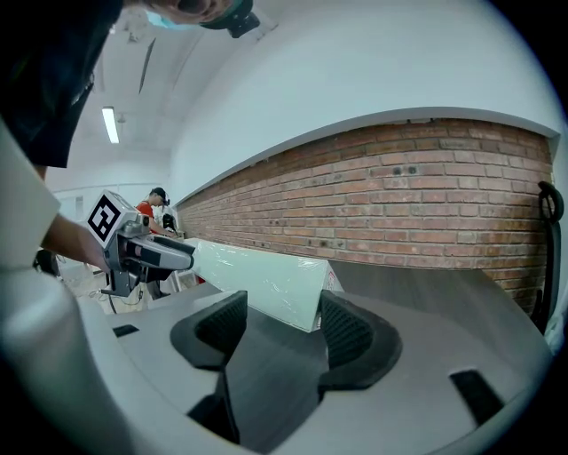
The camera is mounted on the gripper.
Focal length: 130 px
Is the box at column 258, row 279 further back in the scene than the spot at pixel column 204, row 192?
nope
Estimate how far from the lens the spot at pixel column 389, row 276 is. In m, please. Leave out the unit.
0.451
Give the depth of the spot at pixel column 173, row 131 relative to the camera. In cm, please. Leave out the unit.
231.3
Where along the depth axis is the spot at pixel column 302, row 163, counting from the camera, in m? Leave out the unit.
0.770
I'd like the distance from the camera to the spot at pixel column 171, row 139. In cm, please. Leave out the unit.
263.5
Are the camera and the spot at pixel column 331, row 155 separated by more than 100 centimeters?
nope
